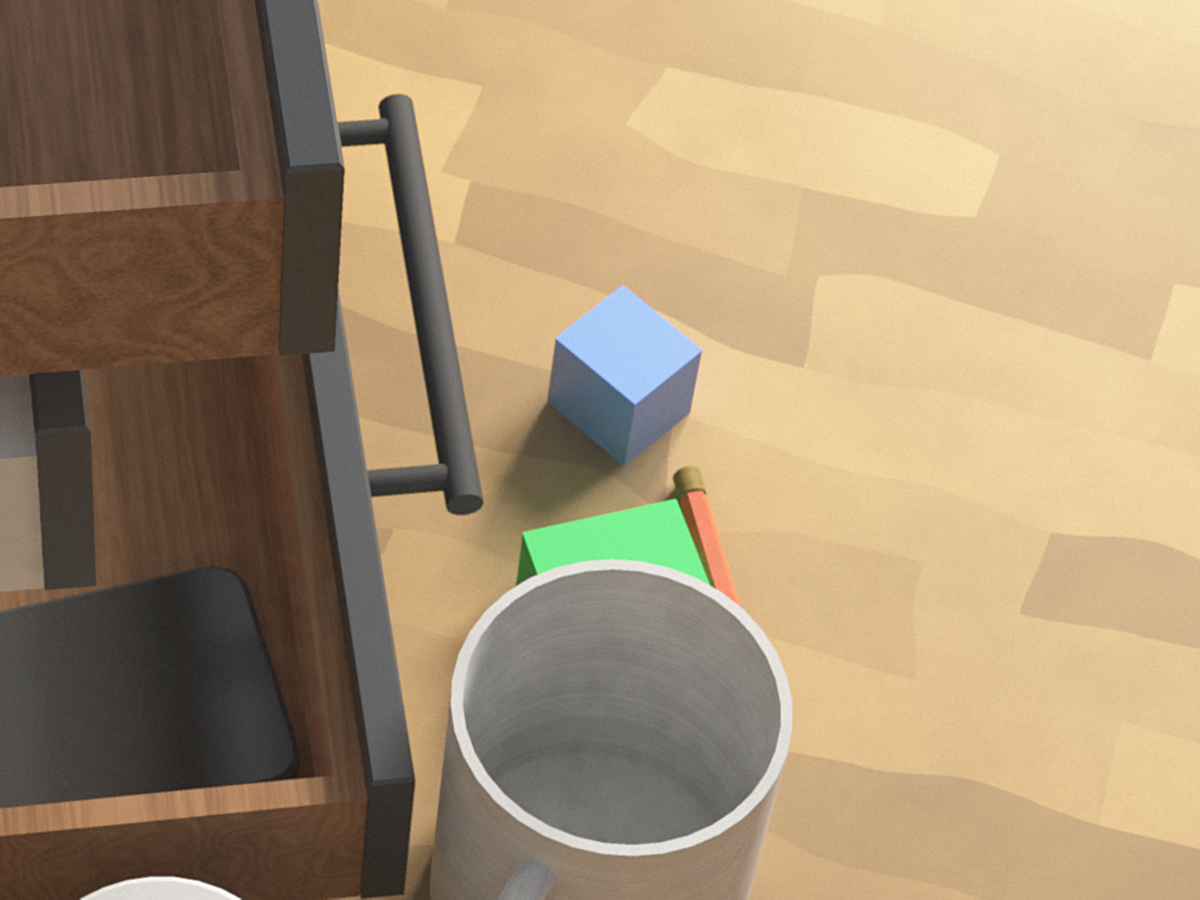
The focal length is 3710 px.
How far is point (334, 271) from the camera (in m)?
0.78
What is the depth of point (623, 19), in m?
1.23
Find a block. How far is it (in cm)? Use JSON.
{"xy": [623, 375], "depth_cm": 110.9}
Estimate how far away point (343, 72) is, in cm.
120.9
